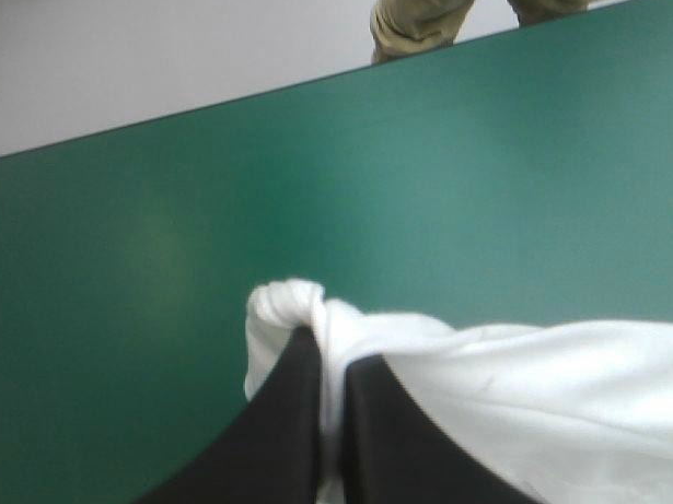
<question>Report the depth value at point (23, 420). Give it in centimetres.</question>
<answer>approx. 33.1 cm</answer>
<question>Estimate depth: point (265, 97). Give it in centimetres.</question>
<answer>approx. 39.5 cm</answer>
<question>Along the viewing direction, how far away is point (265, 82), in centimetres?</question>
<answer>approx. 143.7 cm</answer>
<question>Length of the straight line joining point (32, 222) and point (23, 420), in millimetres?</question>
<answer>approx. 137 mm</answer>
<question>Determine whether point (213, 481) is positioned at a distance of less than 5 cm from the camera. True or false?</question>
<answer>false</answer>
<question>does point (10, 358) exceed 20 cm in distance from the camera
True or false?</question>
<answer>true</answer>
